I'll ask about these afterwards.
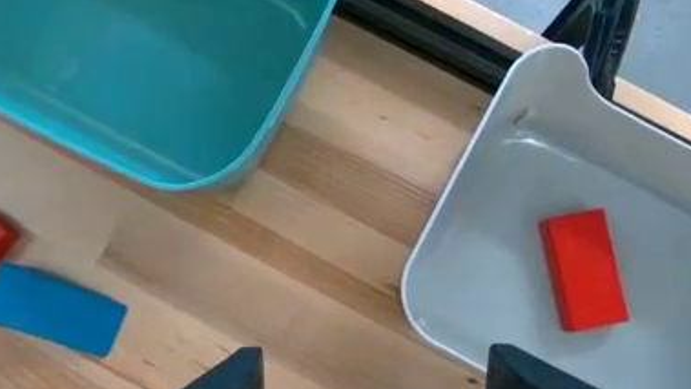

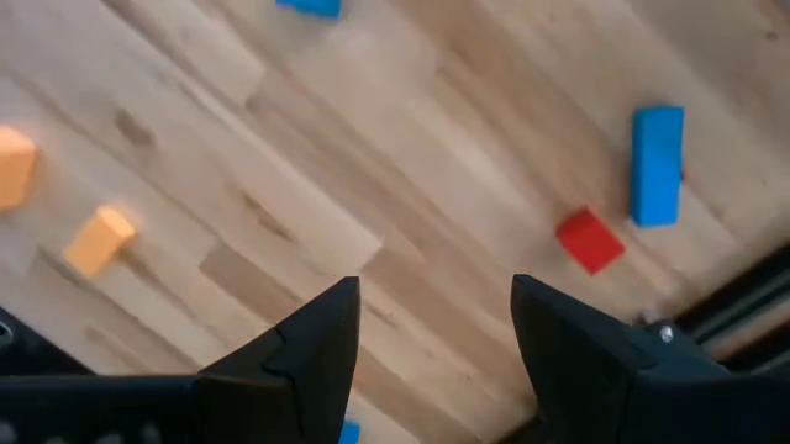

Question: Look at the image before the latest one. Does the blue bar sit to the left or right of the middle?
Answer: left

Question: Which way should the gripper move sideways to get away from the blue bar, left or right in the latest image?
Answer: left

